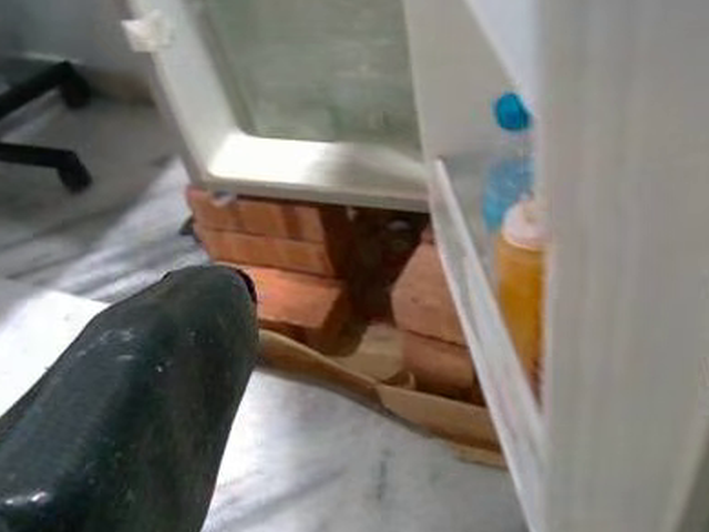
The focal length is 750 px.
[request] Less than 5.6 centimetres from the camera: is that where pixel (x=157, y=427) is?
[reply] no
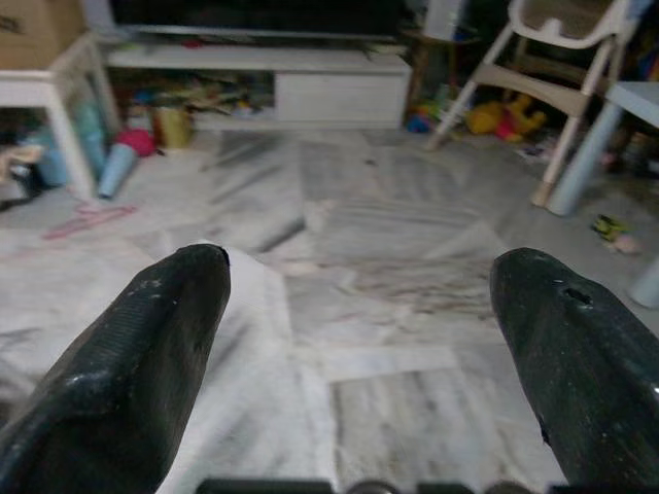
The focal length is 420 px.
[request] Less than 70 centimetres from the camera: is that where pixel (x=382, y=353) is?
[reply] no
